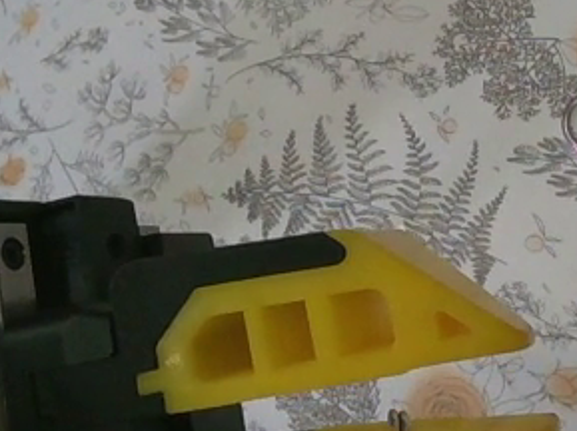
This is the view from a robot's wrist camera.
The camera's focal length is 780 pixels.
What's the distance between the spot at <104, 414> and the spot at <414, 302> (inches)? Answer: 2.2 in
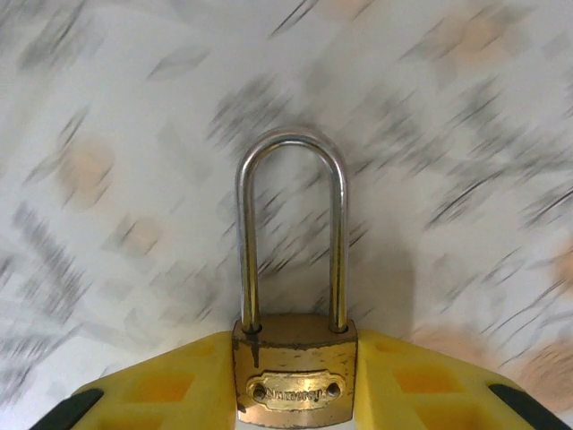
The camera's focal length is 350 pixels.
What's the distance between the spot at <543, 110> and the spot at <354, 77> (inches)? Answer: 1.8 in
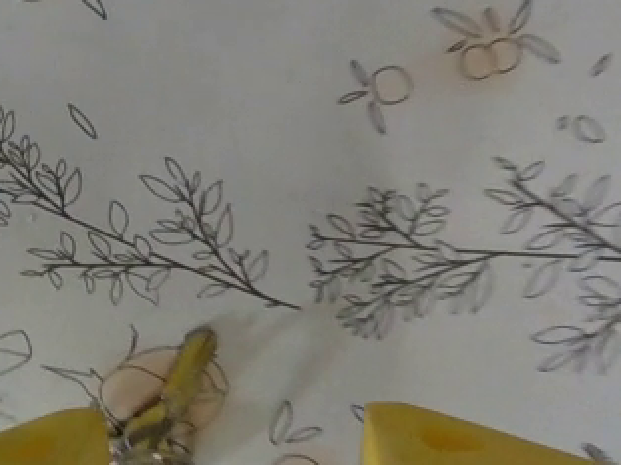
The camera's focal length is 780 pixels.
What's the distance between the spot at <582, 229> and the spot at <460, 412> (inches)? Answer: 1.4 in
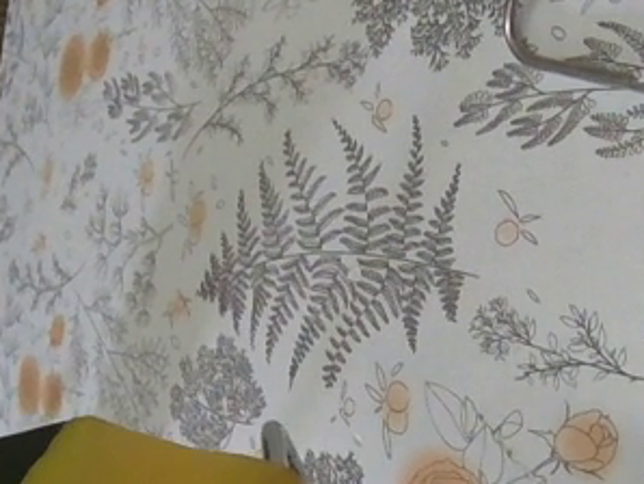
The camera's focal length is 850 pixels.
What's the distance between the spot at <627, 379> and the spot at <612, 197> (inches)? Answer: 1.9 in
